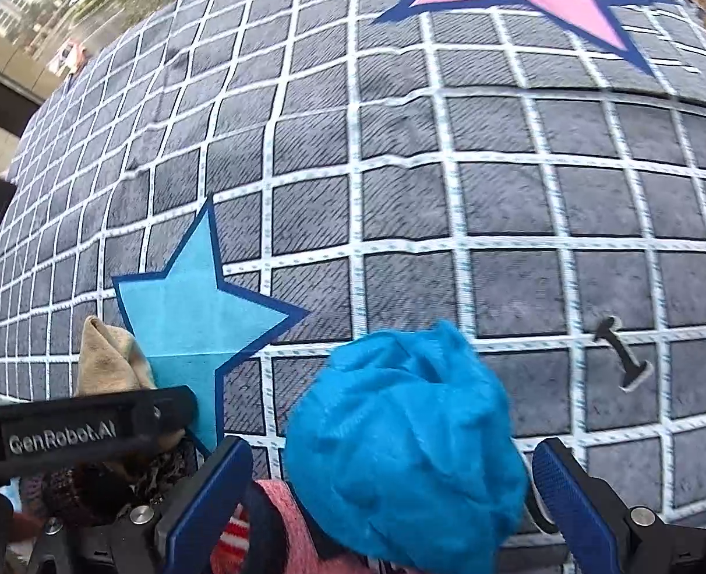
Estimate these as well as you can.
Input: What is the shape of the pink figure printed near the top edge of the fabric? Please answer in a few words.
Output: A star shape
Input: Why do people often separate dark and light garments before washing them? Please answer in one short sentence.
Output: Separating them helps prevent dark dyes from staining lighter garments.
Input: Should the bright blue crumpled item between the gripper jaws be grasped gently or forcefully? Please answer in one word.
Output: Gently
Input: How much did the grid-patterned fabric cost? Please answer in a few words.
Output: The photo cannot show that.
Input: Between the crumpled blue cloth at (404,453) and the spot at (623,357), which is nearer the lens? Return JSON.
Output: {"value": "crumpled blue cloth"}
